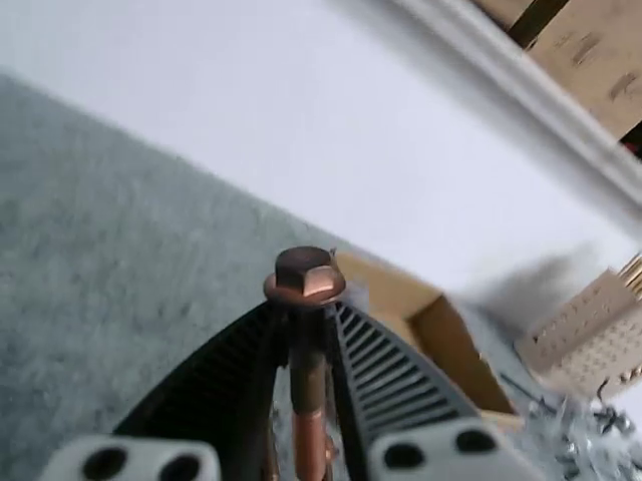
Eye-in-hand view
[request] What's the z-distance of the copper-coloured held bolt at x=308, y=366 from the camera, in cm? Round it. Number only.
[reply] 12
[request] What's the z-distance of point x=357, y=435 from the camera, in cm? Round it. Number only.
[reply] 8
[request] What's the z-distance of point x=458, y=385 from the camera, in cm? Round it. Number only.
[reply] 42
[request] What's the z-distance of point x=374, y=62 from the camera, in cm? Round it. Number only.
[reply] 43
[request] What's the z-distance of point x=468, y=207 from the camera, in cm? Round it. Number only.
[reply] 54
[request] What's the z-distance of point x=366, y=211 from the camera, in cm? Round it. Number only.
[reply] 52
